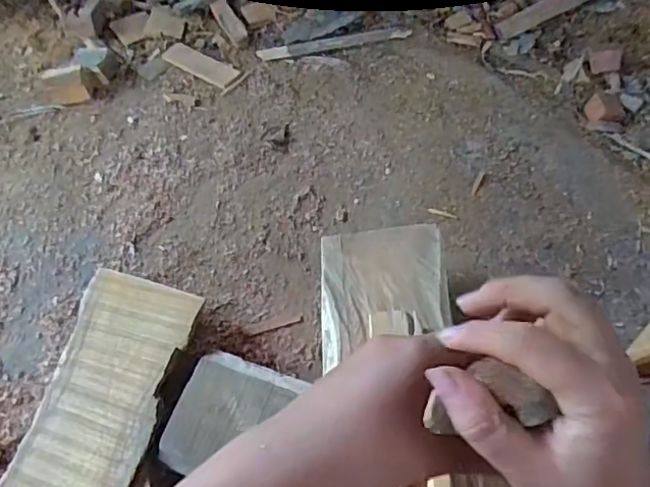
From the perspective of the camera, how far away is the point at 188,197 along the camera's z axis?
79.4 cm

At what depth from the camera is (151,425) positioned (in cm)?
57.8

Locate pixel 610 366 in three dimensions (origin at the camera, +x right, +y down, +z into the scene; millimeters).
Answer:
(115, 50, 230)

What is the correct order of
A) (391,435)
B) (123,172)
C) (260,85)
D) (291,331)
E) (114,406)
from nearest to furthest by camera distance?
(391,435) < (114,406) < (291,331) < (123,172) < (260,85)

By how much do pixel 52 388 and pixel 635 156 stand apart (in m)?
0.806

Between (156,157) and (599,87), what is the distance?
2.241 feet

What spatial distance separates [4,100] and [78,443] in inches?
24.84

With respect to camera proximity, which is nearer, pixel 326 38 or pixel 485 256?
pixel 485 256

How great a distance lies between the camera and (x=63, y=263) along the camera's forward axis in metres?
0.750

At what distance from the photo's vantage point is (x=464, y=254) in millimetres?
725

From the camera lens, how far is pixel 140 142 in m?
0.852

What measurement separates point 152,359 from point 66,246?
0.830 feet

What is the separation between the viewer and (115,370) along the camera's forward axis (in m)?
0.616

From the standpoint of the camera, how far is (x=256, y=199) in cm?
78.9

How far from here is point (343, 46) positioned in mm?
964

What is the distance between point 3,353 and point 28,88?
0.490 metres

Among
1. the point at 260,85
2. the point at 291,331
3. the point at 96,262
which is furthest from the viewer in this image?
the point at 260,85

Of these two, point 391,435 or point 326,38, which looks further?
point 326,38

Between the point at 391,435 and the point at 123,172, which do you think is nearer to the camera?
the point at 391,435

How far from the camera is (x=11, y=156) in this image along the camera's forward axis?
0.864 m

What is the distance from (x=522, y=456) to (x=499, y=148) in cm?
64.9

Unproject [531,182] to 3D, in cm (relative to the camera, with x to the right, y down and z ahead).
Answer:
(28.2, -8.3, 78.0)

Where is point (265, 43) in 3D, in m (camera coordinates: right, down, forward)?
(-0.102, -0.342, 0.976)
